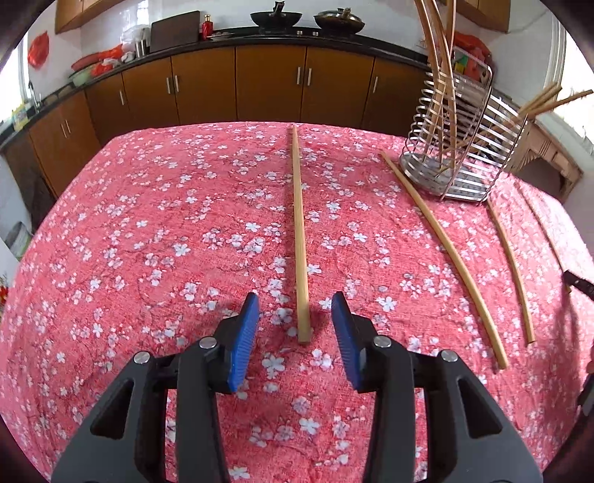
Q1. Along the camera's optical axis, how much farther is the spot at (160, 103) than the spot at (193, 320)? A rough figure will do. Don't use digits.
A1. Eighty-eight centimetres.

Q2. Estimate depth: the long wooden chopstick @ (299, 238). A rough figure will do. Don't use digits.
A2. Fifteen centimetres.

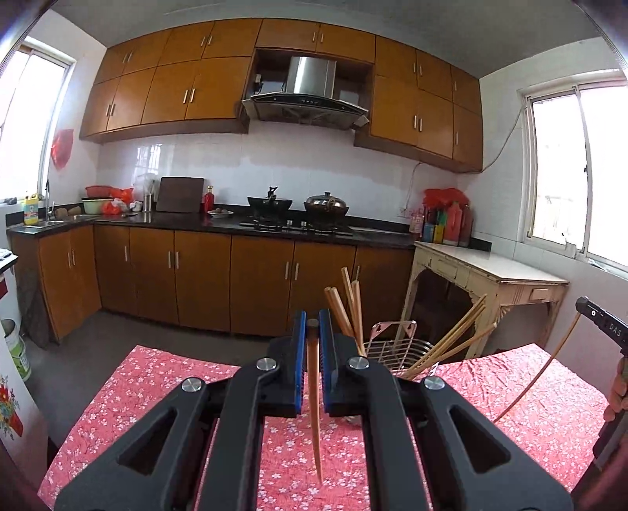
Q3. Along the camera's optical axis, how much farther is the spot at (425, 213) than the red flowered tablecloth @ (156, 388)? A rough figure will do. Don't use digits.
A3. One hundred fifty-nine centimetres.

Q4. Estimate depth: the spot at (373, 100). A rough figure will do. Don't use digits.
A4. One hundred thirty-nine centimetres.

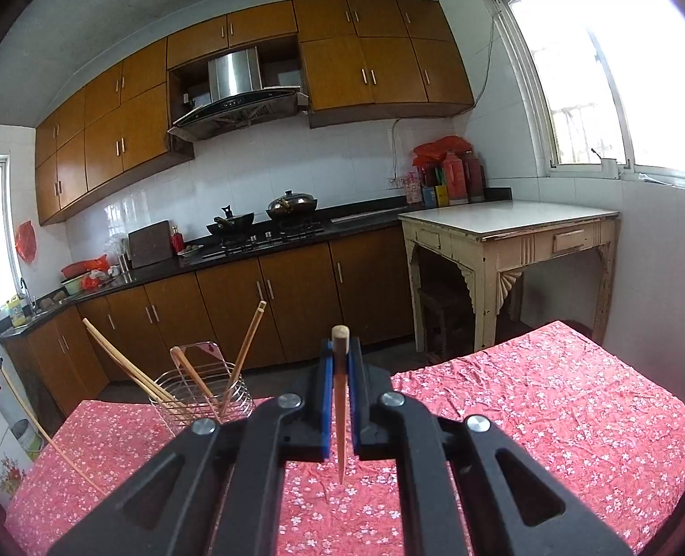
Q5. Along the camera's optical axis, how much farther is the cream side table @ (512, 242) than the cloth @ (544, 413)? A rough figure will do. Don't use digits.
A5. Thirty-six centimetres.

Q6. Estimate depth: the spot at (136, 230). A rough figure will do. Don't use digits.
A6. One hundred seventy centimetres.

